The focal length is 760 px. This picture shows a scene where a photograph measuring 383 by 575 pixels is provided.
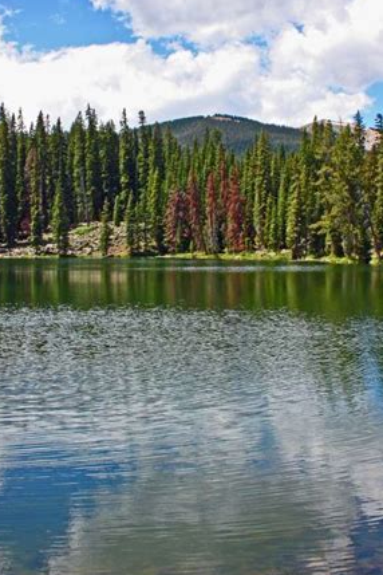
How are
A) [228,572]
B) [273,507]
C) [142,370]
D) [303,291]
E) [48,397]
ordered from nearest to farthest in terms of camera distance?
[228,572] < [273,507] < [48,397] < [142,370] < [303,291]

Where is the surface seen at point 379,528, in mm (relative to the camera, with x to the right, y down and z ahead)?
(3090, 3969, 13006)

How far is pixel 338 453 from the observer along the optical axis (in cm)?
1769

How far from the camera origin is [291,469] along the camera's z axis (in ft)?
54.0

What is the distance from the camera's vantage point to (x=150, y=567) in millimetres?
11488

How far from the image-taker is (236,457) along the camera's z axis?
56.8 feet

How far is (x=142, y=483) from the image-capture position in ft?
51.0

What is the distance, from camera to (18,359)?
30672mm

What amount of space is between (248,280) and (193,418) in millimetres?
57052

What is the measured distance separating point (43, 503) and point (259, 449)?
5.71 meters

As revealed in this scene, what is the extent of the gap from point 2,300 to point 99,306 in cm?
919

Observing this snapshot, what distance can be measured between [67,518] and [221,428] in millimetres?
7112

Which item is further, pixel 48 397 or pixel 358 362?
pixel 358 362

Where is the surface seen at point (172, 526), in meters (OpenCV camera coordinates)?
(-0.34, 4.05, 13.21)

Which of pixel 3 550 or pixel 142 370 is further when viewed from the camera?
pixel 142 370

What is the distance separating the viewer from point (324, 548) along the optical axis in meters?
12.2

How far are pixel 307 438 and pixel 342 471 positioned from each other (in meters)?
2.62

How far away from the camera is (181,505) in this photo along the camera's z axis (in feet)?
46.6

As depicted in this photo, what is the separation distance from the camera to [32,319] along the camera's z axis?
148ft

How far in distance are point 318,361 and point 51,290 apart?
141 ft

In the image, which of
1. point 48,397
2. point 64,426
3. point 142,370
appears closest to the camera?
point 64,426

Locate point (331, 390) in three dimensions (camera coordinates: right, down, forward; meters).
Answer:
(4.45, 3.29, 24.89)

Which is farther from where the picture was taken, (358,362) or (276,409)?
(358,362)
